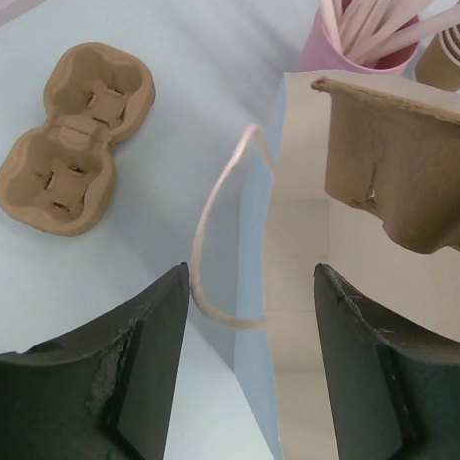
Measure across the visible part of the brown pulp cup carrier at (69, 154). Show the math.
True span ~ 21.1 cm
Endpoints: (34, 226), (121, 51)
Apparent span = sqrt((121 - 34)**2 + (226 - 51)**2) = 195 px
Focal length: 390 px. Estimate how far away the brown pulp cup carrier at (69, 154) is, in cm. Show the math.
Distance from the camera = focal length * true span / apparent span = 390 * 21.1 / 195 = 42.2 cm
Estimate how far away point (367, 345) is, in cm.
7.8
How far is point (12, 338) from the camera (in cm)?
41.6
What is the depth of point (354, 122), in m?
0.136
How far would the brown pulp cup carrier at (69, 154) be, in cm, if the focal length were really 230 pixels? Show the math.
Distance from the camera = focal length * true span / apparent span = 230 * 21.1 / 195 = 24.9 cm
